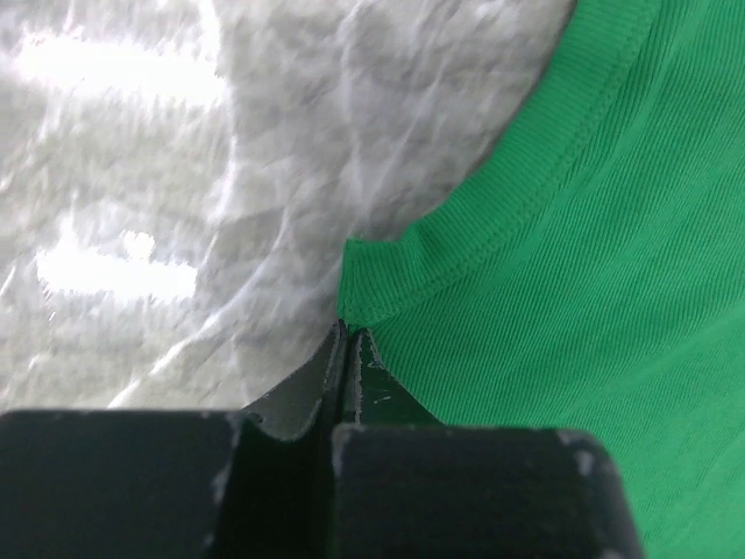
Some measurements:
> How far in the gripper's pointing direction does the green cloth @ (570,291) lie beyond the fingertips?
Roughly 20 mm
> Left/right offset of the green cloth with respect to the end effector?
Right 77 mm
